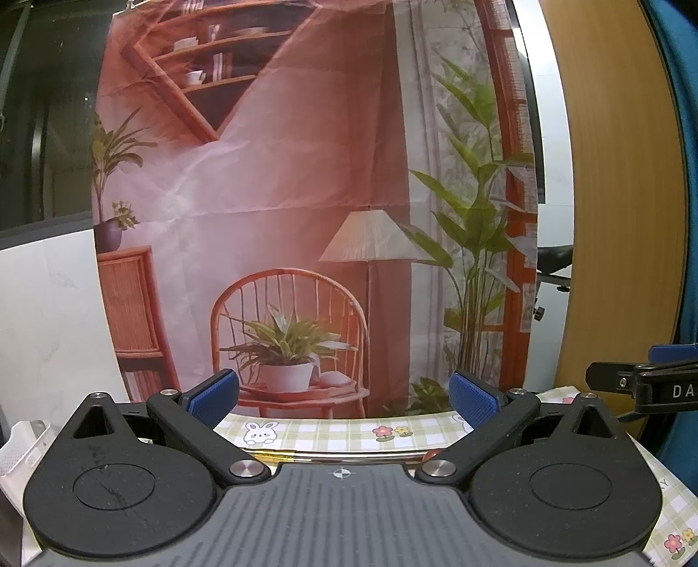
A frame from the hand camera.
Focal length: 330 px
Is the spot at pixel x=118, y=374 farther from the camera than the spot at pixel x=113, y=411, or is it the other way around? -> spot at pixel x=118, y=374
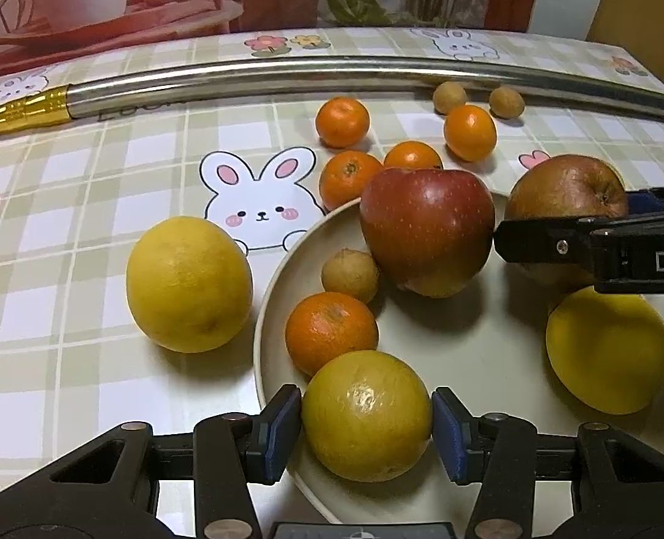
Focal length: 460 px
Is the spot at pixel x=160, y=67 farther from the camera than the spot at pixel x=145, y=18, or is it the other way around? -> spot at pixel x=145, y=18
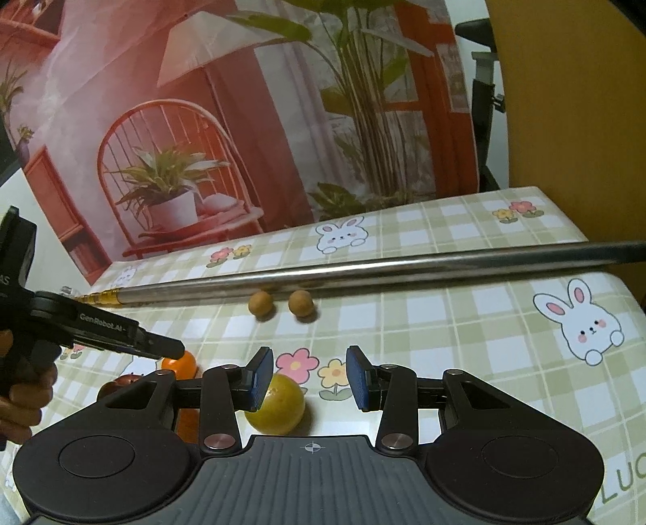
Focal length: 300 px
Is the spot at pixel x=531, y=397 farther from the camera than the spot at pixel x=384, y=355, or is it the other way around? -> spot at pixel x=384, y=355
